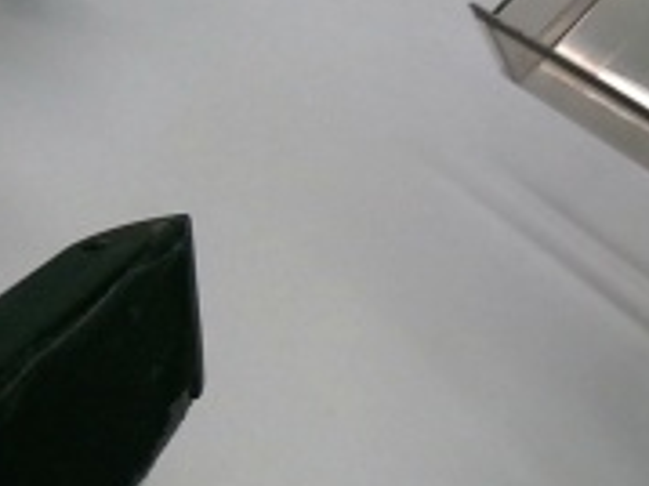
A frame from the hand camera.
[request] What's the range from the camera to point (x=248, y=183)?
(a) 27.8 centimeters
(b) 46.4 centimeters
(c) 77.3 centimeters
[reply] a
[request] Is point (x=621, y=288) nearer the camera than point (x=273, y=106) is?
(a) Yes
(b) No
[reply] a
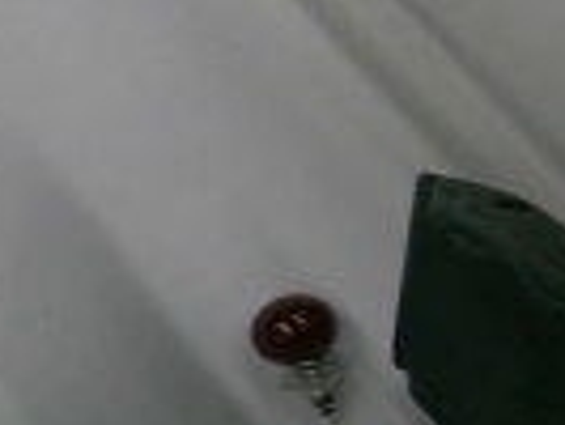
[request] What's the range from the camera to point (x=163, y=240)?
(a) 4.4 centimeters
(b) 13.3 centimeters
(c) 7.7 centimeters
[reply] b
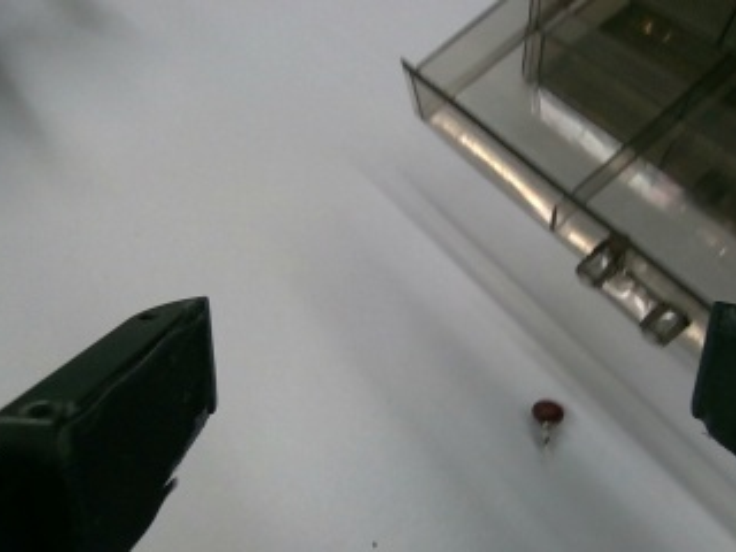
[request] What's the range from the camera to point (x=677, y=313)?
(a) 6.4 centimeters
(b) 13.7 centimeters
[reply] b
